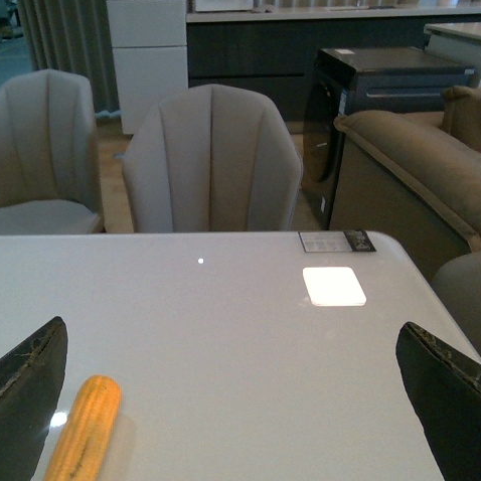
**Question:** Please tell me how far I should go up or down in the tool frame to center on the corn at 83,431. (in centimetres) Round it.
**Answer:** down by 29

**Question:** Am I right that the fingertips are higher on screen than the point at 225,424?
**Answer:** yes

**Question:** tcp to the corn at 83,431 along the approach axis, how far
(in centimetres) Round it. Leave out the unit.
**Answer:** 18

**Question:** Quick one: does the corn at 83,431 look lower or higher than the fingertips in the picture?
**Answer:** lower

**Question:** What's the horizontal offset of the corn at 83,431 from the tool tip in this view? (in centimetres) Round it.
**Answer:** left by 12

